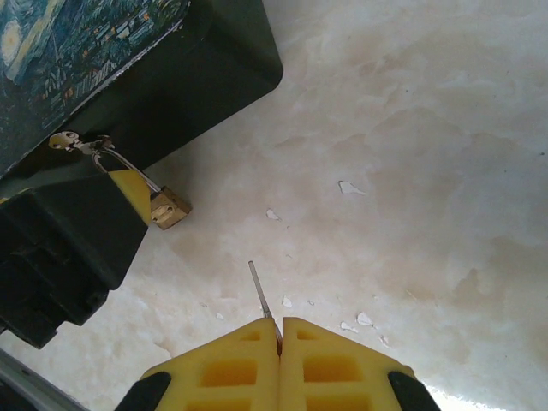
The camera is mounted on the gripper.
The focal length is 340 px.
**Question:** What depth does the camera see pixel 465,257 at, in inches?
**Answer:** 6.2

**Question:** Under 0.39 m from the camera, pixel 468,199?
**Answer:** Yep

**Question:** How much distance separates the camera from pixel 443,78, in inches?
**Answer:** 6.6

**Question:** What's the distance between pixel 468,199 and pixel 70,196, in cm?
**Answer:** 18.3

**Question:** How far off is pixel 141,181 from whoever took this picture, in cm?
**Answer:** 18.8

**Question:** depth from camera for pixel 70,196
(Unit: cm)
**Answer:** 14.9

